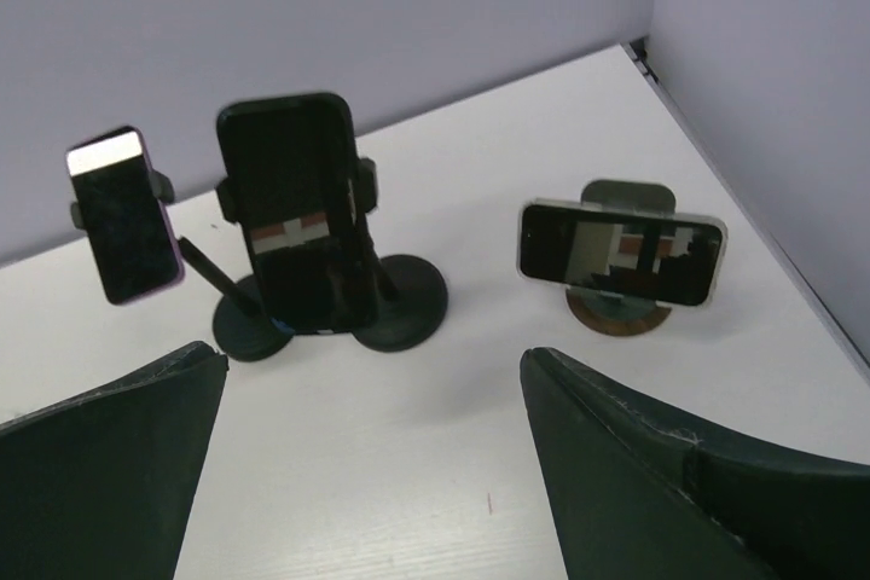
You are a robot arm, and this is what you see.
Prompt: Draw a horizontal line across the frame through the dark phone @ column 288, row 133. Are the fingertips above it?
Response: No.

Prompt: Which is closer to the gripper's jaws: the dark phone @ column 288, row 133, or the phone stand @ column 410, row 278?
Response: The dark phone.

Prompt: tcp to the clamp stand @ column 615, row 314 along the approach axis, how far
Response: 20.1 centimeters.

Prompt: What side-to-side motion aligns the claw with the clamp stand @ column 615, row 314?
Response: Right: 21.5 centimeters.

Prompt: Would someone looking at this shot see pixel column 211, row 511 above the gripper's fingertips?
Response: No.

